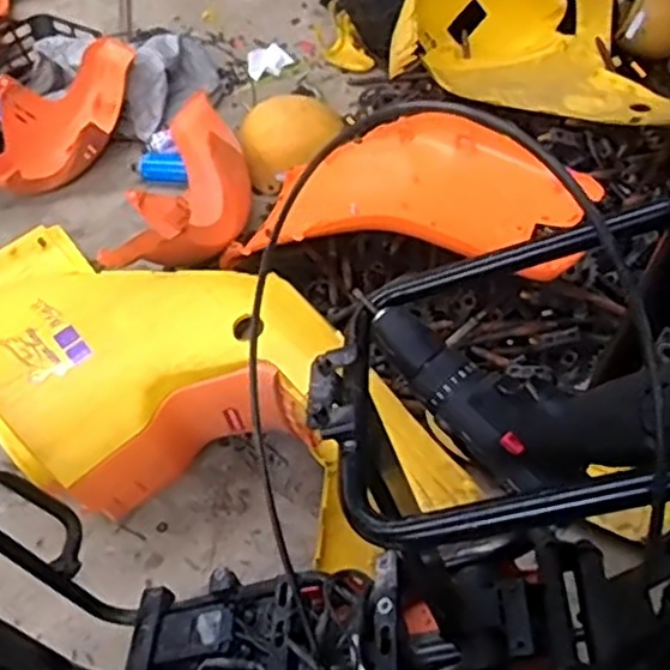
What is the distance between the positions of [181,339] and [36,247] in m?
0.611

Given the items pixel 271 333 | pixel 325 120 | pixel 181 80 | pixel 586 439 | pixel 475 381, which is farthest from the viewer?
pixel 181 80

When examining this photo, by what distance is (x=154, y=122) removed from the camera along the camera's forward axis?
5.824 feet

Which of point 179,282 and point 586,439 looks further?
point 179,282

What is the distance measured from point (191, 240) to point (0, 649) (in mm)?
780

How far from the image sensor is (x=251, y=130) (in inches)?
61.90

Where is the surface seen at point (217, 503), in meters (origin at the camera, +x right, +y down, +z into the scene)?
(-0.176, 0.254, 1.146)

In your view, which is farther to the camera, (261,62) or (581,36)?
(261,62)

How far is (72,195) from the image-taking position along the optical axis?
167.6 cm

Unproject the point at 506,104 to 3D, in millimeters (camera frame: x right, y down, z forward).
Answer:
(322, -432, 1445)

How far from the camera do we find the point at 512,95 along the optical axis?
146.0cm

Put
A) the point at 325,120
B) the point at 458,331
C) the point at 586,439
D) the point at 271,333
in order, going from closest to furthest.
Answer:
1. the point at 586,439
2. the point at 271,333
3. the point at 458,331
4. the point at 325,120

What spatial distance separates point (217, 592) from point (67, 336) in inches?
15.49

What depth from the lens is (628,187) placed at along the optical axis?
1.375m

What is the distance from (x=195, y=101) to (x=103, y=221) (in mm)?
312

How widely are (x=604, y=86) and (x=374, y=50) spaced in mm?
705

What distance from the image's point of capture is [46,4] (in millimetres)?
2338

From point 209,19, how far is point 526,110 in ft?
3.844

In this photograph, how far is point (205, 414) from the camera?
1.028 metres

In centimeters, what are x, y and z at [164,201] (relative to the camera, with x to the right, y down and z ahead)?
(-33.2, -25.9, 150.5)

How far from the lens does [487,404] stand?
48.9cm

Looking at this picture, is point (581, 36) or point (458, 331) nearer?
point (458, 331)

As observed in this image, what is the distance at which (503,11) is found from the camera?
1.697 meters
